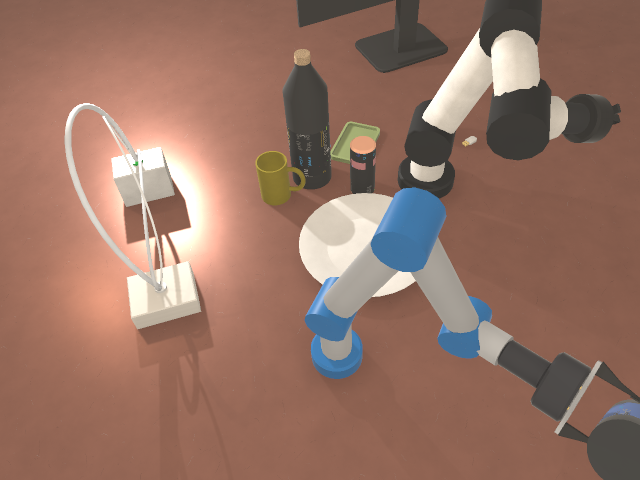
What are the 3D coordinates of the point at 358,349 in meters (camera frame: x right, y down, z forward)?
(0.065, 0.185, 0.965)

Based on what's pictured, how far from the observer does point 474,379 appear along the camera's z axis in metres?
0.96

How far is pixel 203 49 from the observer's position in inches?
64.61

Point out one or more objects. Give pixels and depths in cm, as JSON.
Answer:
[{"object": "monitor", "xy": [383, 43], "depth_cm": 159.7}, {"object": "bottle", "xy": [308, 122], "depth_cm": 111.7}]

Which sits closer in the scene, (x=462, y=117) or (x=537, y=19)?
(x=537, y=19)

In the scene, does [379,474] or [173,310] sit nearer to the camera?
[379,474]

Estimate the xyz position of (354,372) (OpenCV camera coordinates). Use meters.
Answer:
(0.059, 0.226, 0.971)

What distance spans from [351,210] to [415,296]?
9.52 inches

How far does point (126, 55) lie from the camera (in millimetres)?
1641

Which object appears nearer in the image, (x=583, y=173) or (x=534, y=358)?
(x=534, y=358)

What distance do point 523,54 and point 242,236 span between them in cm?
62.9

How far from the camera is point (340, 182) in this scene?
1.27m

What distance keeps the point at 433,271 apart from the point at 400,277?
0.38m

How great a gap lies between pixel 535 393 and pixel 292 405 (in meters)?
0.38

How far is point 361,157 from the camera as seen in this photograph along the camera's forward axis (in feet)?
3.75

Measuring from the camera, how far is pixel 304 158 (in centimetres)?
119.1

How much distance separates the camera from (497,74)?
90.2cm

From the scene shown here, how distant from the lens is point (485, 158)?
4.251 ft
